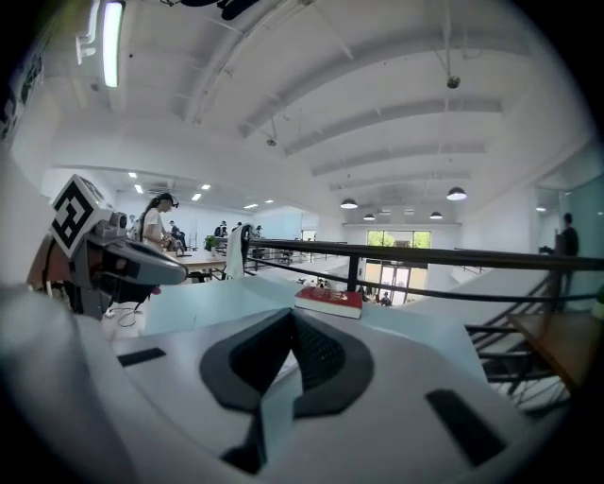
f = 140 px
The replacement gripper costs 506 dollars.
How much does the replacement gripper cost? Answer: The replacement gripper costs 506 dollars.
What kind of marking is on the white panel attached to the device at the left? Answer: A black-and-white square marker pattern
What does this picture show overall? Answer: A fisheye view from a robot gripper shows a bright, white indoor space with a red book lying near a black railing, another device on the left and people in the background.
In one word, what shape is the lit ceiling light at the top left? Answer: Rectangular
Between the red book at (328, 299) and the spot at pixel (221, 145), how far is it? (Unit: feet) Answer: roughly 12.7 feet
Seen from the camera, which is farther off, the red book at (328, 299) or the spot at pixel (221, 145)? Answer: Looks like the spot at pixel (221, 145).
